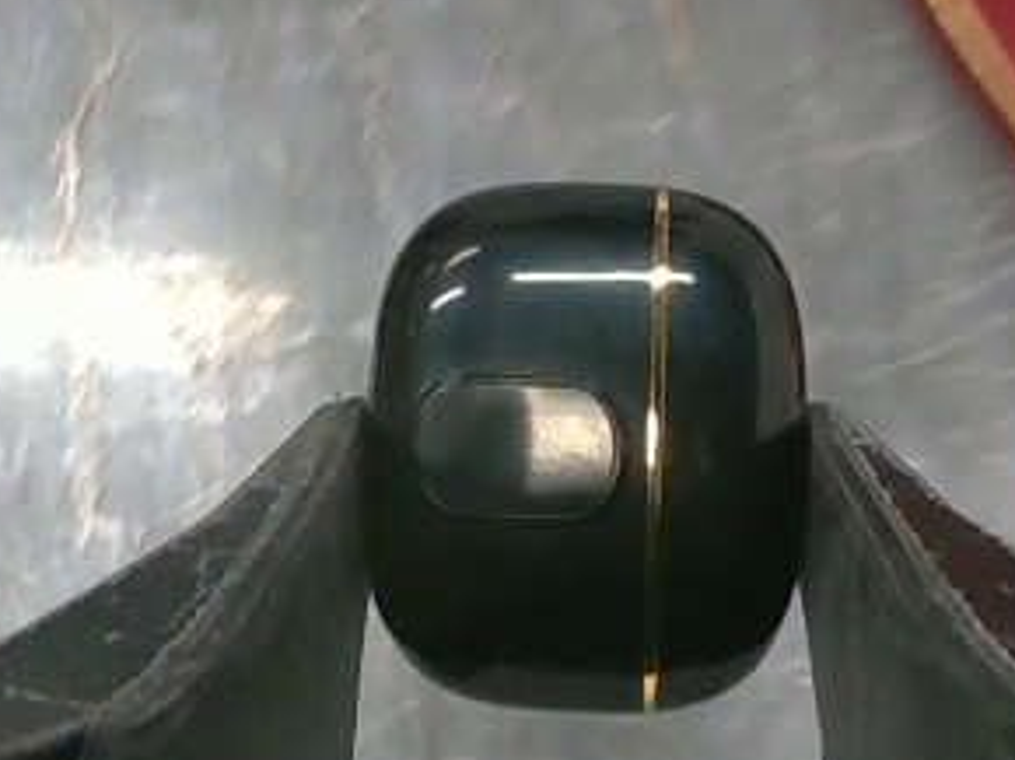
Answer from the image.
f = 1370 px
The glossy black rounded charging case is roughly 43 millimeters across.
